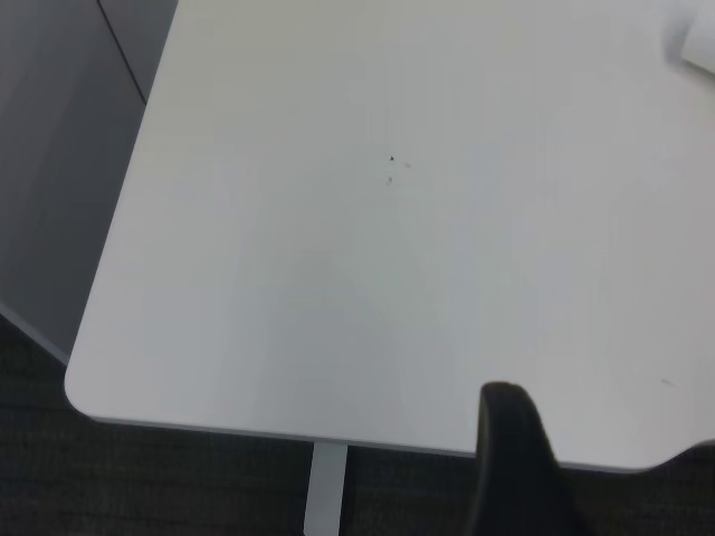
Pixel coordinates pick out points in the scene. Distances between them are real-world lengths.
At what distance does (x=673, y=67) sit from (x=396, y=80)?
0.813 feet

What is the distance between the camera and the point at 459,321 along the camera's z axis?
0.521m

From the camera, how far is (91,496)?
4.979 feet

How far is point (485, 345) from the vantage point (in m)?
0.512

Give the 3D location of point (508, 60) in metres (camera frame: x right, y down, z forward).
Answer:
(0.132, -0.198, 0.631)

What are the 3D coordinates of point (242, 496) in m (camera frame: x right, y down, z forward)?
(-0.267, 0.483, 1.505)

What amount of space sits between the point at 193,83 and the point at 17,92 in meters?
0.500

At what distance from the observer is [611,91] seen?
611mm

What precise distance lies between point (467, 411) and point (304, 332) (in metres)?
0.135

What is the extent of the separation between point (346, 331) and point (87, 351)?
19.7cm

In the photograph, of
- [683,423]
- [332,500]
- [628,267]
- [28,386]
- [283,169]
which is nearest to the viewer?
[683,423]

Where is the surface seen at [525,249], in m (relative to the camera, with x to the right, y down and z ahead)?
(0.128, -0.021, 0.546)

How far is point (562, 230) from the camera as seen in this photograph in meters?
0.552

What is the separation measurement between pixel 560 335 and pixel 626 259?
3.37 inches

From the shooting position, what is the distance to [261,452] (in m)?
1.545

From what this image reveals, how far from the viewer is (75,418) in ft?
5.237

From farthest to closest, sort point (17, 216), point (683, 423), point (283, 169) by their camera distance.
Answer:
1. point (17, 216)
2. point (283, 169)
3. point (683, 423)

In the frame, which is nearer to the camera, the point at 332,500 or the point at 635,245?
the point at 635,245

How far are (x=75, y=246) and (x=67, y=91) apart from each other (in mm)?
271

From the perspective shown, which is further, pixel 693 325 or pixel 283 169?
pixel 283 169

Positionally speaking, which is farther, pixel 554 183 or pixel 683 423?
pixel 554 183

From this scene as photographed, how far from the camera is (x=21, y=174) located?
3.403ft

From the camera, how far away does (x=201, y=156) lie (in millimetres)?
598
